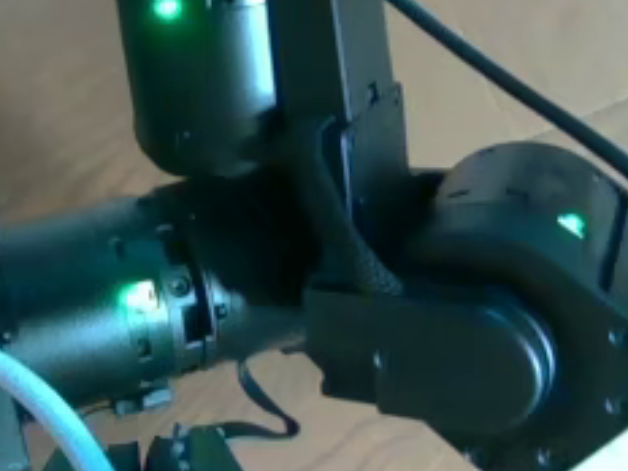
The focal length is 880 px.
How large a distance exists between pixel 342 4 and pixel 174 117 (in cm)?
5.1

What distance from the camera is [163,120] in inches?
9.03

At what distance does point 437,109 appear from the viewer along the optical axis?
89.4 cm

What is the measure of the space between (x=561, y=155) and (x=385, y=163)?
0.157 ft

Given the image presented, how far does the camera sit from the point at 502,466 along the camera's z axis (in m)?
0.233

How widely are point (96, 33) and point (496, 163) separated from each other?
49.9 cm

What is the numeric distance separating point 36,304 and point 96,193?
0.409 meters

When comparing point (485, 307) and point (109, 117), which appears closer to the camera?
point (485, 307)

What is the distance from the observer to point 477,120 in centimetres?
88.0

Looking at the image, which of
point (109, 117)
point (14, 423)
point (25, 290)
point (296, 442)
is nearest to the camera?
point (14, 423)

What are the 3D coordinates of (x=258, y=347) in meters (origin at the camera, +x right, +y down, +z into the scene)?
(-0.017, 0.032, 0.257)

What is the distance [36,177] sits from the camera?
57.0cm

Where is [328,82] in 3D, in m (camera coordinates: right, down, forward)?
(0.003, -0.038, 0.219)

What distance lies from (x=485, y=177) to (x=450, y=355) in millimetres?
53

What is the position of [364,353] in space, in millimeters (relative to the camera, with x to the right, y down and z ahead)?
(11, 28, 221)

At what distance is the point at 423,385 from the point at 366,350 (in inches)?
0.59

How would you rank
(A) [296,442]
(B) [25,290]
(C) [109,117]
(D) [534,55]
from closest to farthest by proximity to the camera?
(B) [25,290]
(C) [109,117]
(A) [296,442]
(D) [534,55]

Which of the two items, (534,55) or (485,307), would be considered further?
(534,55)

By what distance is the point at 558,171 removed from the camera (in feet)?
0.804

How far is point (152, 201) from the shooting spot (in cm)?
24.6

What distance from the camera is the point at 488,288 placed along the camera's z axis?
0.695ft

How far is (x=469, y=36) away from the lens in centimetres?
86.1
